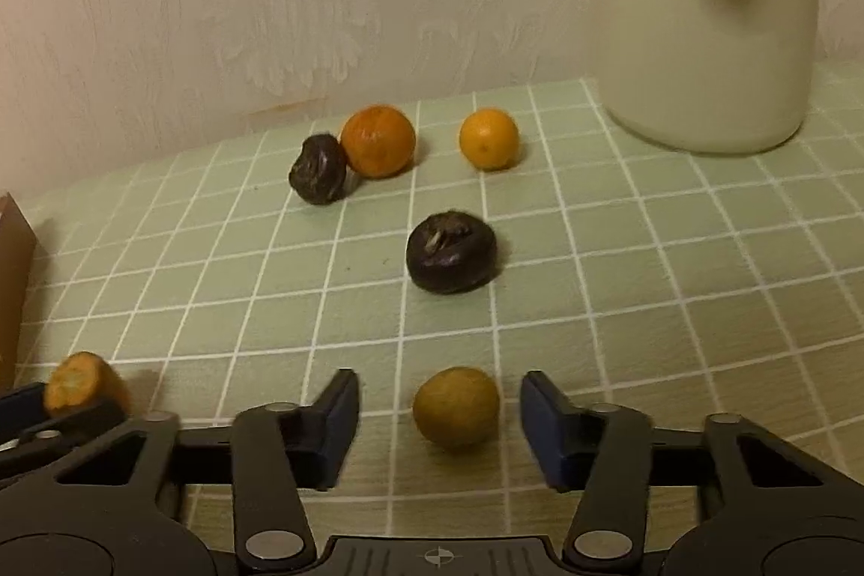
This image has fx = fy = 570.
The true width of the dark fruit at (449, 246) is 38 mm.
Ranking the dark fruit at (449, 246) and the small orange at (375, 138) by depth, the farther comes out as the small orange.
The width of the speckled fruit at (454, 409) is 28 mm.
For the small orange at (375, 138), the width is 40 mm.
